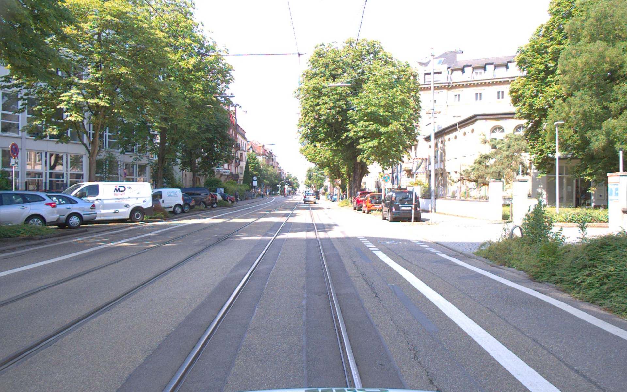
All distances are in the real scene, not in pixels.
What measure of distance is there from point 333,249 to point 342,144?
44.0 m

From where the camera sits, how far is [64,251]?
1359 cm

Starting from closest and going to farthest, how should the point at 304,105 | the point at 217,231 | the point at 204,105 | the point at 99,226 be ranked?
the point at 217,231 < the point at 99,226 < the point at 204,105 < the point at 304,105

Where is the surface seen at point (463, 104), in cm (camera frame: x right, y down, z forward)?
(2056, -1188, 7455)

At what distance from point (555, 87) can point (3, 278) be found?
2931 cm

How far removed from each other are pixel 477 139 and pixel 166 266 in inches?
1392

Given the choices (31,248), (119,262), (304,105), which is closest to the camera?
(119,262)

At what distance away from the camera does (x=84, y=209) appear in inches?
893

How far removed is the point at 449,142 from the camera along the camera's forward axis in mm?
56342

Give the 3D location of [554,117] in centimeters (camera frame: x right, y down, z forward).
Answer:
(1401, -427, 3129)

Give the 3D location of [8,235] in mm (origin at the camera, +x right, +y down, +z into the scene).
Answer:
(-9623, 1272, 16370)

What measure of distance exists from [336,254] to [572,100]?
19.9m

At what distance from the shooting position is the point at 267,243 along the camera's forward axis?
49.6 feet

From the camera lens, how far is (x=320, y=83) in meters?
48.9

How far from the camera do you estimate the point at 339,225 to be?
23.4 meters

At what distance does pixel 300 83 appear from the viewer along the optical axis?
52371 millimetres

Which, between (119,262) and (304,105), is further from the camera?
(304,105)

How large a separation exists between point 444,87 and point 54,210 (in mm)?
64142

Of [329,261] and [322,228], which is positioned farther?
[322,228]

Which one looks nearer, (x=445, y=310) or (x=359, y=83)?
(x=445, y=310)

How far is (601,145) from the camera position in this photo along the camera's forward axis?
26.8 metres

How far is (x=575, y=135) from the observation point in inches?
1200

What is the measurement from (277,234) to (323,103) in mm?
31500
